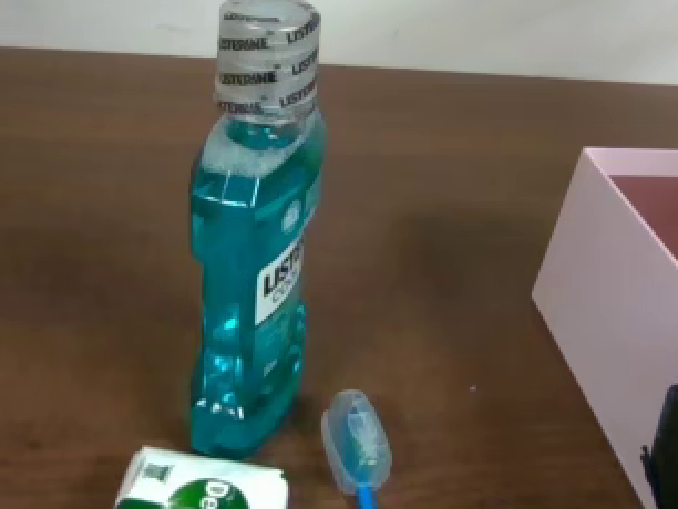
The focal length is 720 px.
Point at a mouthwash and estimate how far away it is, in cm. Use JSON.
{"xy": [255, 253], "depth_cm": 22.9}
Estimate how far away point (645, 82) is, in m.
0.665
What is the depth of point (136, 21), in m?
0.601
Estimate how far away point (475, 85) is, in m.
0.623
